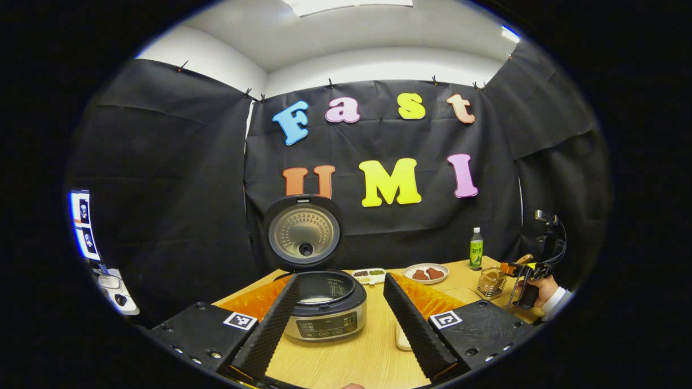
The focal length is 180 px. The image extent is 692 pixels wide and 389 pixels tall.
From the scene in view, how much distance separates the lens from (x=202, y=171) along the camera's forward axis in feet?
2.329

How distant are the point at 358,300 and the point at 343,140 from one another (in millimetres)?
905

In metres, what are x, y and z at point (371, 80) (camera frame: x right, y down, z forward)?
(0.184, -0.930, 1.030)

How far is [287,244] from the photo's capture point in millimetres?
446

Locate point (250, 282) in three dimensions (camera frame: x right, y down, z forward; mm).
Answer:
(-589, 608, 863)

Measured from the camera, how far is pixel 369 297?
490 millimetres

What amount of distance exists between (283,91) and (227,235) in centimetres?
121.3

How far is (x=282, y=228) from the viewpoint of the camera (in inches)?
17.22

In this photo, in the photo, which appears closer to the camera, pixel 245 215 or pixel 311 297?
pixel 311 297

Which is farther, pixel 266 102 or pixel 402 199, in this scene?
pixel 266 102

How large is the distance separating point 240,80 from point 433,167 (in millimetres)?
1824

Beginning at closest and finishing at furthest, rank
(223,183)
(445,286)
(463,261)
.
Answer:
(445,286), (463,261), (223,183)

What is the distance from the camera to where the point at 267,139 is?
3.301ft

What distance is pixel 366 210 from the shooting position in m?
0.912

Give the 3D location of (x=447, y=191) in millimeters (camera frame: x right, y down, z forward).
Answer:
(551, -23, 860)

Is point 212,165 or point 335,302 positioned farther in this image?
point 212,165

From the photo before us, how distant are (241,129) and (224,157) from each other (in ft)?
0.858

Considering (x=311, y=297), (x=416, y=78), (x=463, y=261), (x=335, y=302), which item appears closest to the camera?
(x=335, y=302)

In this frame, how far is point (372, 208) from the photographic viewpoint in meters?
0.913

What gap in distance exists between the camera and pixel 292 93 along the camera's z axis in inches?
41.14

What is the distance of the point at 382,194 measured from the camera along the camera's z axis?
0.920 metres

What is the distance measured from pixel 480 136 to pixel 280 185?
1.232 meters

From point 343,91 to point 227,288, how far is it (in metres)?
1.565
